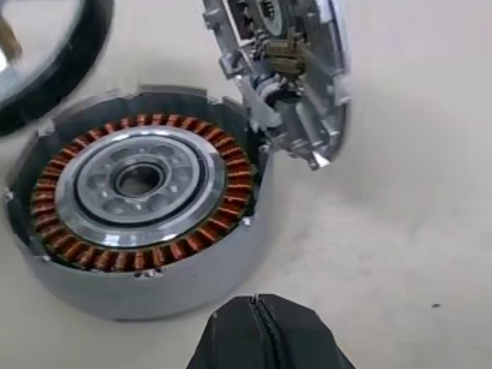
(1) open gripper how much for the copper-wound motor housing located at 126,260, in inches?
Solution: 3.4 in
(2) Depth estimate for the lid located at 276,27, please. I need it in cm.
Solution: 15.7 cm
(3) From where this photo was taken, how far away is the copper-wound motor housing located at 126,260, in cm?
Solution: 17.7 cm
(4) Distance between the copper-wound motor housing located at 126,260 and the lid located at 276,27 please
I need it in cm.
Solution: 8.2 cm
